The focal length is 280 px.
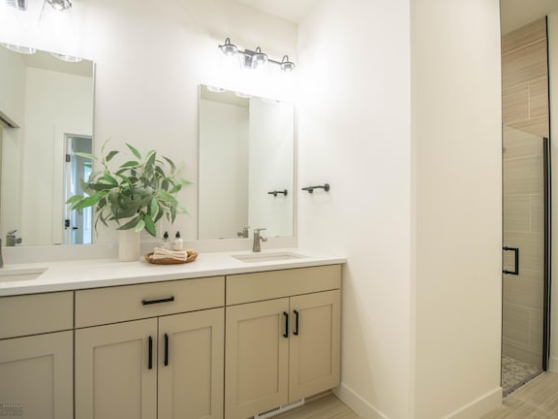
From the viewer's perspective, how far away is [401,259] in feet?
4.68

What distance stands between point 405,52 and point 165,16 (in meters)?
1.55

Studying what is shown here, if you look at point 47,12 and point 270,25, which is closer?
point 47,12

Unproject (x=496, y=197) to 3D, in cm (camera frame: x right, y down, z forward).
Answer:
(135, -7, 175)

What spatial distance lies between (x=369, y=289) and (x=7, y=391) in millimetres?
1658

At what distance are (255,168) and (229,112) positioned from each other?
465mm

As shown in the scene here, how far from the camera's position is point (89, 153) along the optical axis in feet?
5.36

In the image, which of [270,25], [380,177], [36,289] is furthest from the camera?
[270,25]

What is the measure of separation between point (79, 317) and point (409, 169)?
162 cm

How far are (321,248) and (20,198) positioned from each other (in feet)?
6.00

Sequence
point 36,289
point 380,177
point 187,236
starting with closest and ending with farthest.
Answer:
point 36,289, point 380,177, point 187,236

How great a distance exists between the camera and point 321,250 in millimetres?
2042

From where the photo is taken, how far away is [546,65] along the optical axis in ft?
7.21

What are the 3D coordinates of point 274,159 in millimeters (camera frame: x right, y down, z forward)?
(-36, -413, 2314)

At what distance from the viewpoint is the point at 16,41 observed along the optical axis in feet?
4.93

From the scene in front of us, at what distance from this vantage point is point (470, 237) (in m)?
1.61

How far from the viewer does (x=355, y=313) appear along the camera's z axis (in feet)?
5.61

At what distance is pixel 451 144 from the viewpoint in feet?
5.03

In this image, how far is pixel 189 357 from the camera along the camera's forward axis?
1337 mm

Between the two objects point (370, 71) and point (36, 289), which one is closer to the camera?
point (36, 289)

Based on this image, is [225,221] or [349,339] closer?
[349,339]

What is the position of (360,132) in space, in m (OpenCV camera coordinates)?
(0.49, -0.46, 1.69)

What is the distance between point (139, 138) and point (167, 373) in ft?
4.49
